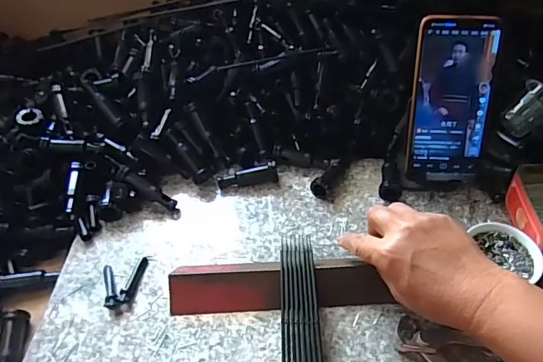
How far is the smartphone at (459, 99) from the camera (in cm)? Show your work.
Edge pixels: (461, 15), (443, 181)
Real size across the line of sight ≈ 16.6 cm
Size in pixels = sqrt((461 - 443)^2 + (181 - 15)^2) = 167 px
Focal length ≈ 460 px
Depth = focal length * real size / size in pixels = 460 * 16.6 / 167 = 45.7 cm
